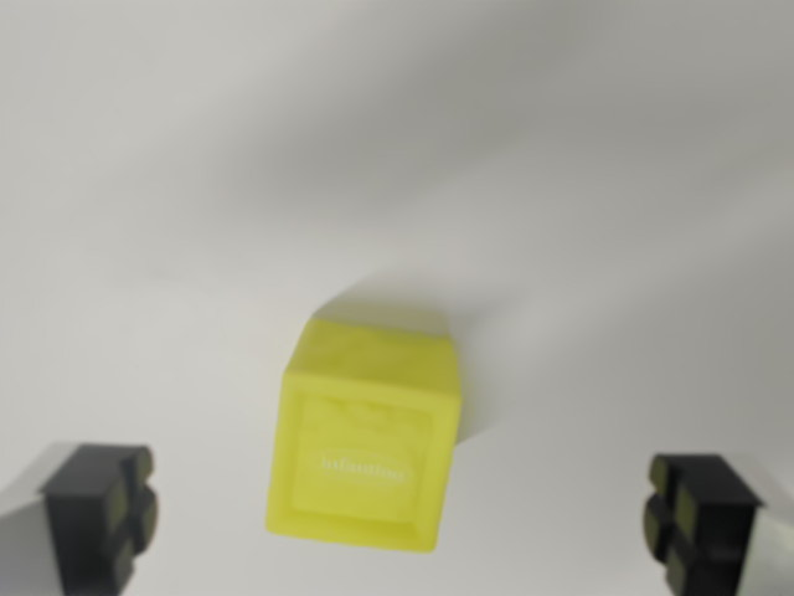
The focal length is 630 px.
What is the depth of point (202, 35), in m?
0.210
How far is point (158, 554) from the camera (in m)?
0.265
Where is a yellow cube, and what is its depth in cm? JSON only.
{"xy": [370, 394], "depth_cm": 18.7}
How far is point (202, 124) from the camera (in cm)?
21.8
